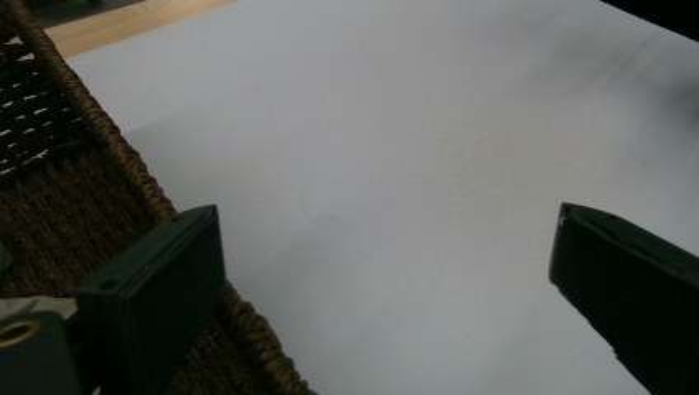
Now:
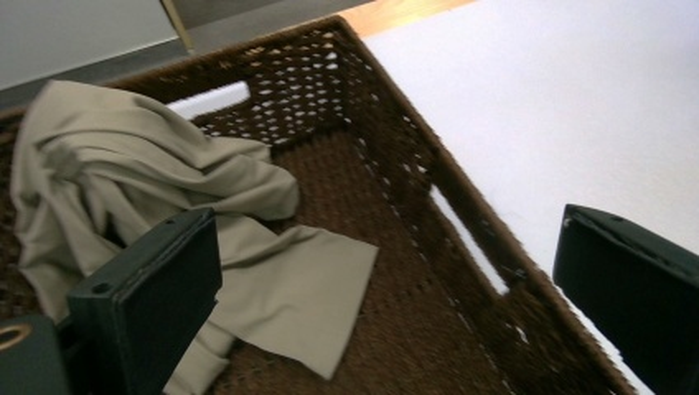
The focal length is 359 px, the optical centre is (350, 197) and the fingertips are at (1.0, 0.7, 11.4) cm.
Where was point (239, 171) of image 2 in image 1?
out of view
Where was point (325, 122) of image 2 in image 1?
[67, 141]
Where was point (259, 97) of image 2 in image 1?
out of view
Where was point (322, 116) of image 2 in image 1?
[49, 132]
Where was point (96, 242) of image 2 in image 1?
out of view
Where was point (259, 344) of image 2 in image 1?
out of view
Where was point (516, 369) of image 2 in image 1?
out of view
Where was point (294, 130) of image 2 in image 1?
[7, 159]
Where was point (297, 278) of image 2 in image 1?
out of view
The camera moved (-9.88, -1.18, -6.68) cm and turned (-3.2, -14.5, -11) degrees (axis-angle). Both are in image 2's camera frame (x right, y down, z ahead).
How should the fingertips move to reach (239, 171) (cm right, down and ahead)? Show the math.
Same point in image 1: out of view, so can't triangulate
Depth ≈ 26.3 cm
Right of the camera = (x − centre x) × depth ÷ focal length = (239 − 350) × 26.3 ÷ 359 = -8.1 cm
Down from the camera = (y − centre y) × depth ÷ focal length = (171 − 197) × 26.3 ÷ 359 = -1.9 cm
From the fingertips = (right, down, depth) − fingertips = (-8.1, -1.9, 26.3) − (1.0, 0.7, 11.4) = (-9.1, -2.6, 14.9) cm
Would the fingertips close on that exact spot? no
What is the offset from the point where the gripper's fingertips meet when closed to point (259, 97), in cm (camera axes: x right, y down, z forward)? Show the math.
Same point in image 1: out of view, so can't triangulate
Depth ≈ 30.1 cm
Right of the camera = (x − centre x) × depth ÷ focal length = (259 − 350) × 30.1 ÷ 359 = -7.6 cm
Down from the camera = (y − centre y) × depth ÷ focal length = (97 − 197) × 30.1 ÷ 359 = -8.4 cm
From the fingertips = (right, down, depth) − fingertips = (-7.6, -8.4, 30.1) − (1.0, 0.7, 11.4) = (-8.6, -9.1, 18.7) cm
Would the fingertips close on that exact spot? no
